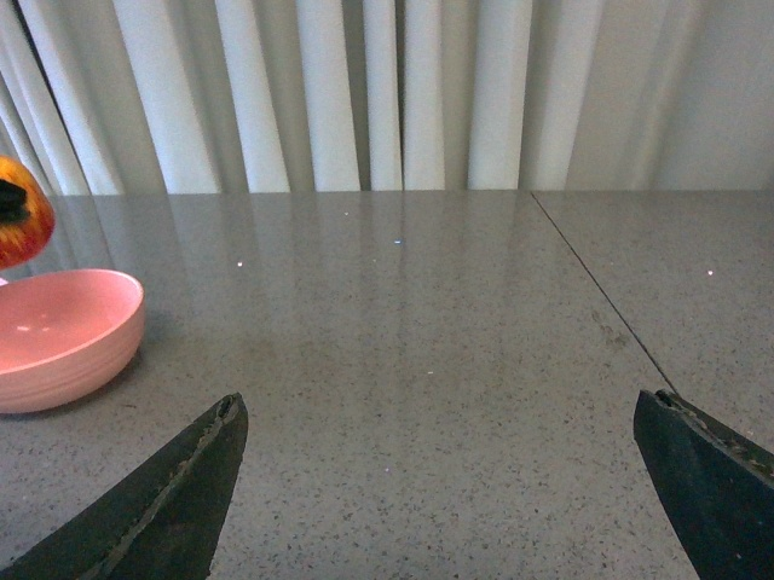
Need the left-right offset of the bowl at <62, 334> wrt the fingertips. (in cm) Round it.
27 centimetres left

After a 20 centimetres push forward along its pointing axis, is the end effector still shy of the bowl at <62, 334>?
Yes

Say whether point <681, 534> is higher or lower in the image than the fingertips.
Lower

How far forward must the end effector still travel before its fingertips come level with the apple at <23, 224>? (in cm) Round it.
22 centimetres

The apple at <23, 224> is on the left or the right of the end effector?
Left

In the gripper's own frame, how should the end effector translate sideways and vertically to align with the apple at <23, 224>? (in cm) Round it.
25 centimetres left and 5 centimetres down

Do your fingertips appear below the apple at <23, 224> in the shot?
Yes

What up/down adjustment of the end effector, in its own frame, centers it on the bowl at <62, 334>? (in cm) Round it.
15 centimetres down

